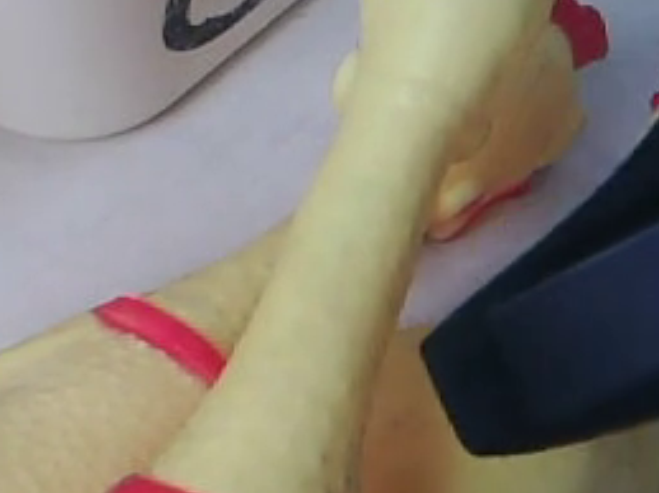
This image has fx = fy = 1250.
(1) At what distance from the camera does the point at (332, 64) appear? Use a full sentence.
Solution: In this image, the depth of the point at (332, 64) is roughly 40.3 cm.
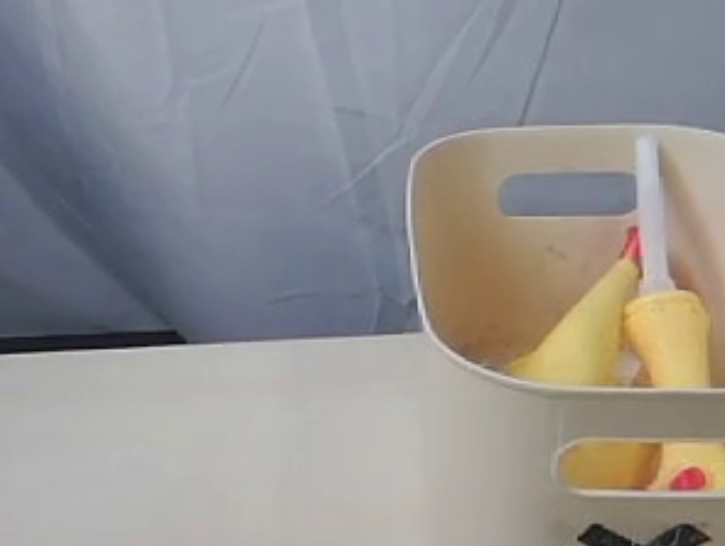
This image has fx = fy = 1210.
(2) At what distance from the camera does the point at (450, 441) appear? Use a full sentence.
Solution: In this image, the depth of the point at (450, 441) is roughly 48.8 cm.
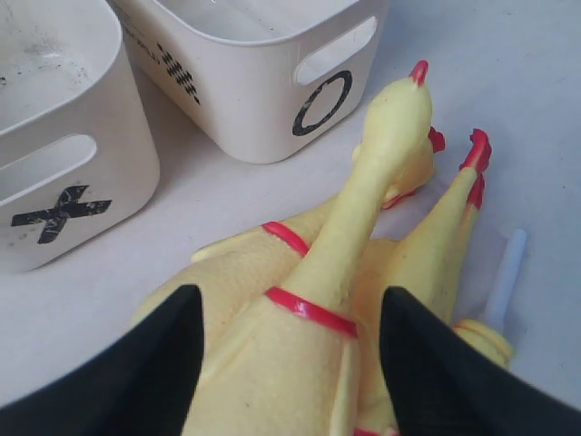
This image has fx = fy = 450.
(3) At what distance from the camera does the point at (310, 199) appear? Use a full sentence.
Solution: In this image, the depth of the point at (310, 199) is roughly 37.4 cm.
